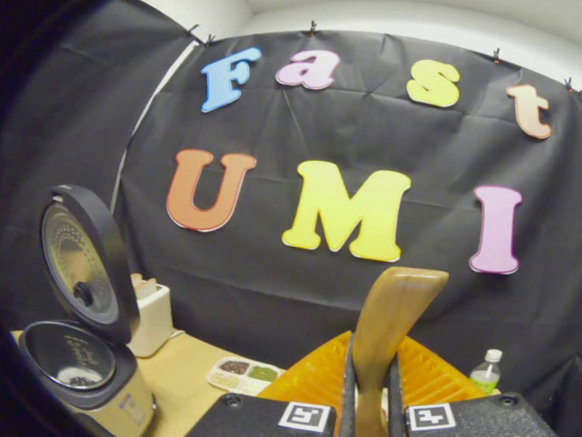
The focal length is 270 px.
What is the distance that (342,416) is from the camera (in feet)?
0.196

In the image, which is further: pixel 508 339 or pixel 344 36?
pixel 344 36

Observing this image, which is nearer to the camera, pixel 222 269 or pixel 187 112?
pixel 222 269

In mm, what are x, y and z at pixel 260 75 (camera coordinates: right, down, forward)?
(-157, -593, 828)

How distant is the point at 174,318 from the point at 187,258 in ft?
0.776

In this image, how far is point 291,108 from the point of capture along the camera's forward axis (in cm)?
78.4

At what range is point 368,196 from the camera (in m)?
0.696

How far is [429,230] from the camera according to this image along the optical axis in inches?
24.77

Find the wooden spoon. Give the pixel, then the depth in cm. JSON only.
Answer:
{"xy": [389, 324], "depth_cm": 9.0}

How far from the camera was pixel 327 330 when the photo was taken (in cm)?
66.9

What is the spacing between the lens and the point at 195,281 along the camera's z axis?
75.6 cm

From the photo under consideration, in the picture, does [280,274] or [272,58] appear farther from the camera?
[272,58]

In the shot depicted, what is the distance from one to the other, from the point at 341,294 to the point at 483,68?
104.3 cm

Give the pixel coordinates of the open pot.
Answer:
(70,356)

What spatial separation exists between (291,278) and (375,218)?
298 mm

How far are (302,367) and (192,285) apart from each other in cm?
75.0

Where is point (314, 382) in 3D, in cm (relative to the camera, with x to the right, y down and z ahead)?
(0.4, 7.2, 8.3)

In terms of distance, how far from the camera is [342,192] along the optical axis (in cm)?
71.8

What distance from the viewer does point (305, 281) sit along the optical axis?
70.2 cm
